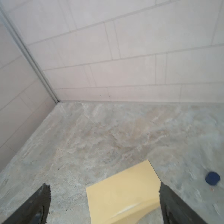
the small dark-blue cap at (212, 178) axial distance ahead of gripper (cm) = 15.4
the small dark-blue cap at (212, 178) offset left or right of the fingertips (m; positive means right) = 0.273
